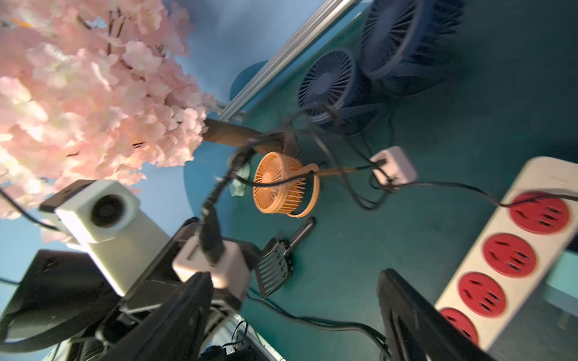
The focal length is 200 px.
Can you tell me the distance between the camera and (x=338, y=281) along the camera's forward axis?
0.37m

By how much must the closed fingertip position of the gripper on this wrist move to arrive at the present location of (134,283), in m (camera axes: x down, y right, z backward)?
(0.024, -0.115, -0.049)

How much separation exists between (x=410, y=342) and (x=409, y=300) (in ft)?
0.06

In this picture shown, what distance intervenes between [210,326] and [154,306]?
39 mm

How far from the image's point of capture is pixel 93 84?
0.23 meters

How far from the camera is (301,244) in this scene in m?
0.47

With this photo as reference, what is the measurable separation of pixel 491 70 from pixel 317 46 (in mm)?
371

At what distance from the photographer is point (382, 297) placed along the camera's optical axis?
9.8 centimetres

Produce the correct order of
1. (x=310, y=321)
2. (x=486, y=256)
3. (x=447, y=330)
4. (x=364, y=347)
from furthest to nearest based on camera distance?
(x=310, y=321), (x=364, y=347), (x=486, y=256), (x=447, y=330)

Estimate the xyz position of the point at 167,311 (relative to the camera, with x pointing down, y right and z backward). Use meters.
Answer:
(0.045, -0.041, -0.069)

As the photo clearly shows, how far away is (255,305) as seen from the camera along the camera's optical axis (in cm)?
57.2

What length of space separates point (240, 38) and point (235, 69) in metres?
0.14

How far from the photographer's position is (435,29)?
0.24 m

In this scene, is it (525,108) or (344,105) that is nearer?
(525,108)

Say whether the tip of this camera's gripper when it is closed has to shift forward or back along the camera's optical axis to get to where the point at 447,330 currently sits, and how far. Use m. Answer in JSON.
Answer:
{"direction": "back", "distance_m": 0.034}

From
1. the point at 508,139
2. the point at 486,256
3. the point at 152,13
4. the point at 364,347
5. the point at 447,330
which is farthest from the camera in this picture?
the point at 152,13

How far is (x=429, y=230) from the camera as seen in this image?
275mm

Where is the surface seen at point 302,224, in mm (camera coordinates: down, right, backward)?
(115, 30, -465)

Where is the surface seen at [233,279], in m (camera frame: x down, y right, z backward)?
(0.063, -0.035, -0.126)

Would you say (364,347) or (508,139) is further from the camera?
(364,347)

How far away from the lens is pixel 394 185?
217 millimetres

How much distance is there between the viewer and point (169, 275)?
14.7 centimetres

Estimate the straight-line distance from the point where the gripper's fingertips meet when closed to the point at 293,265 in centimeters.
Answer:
41.2

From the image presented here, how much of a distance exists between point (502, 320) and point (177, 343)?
0.931 feet

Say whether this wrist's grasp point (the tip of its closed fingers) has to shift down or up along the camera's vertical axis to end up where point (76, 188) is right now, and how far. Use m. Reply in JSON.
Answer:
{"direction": "up", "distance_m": 0.040}

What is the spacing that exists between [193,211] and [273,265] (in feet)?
1.57

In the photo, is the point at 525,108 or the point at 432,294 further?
the point at 432,294
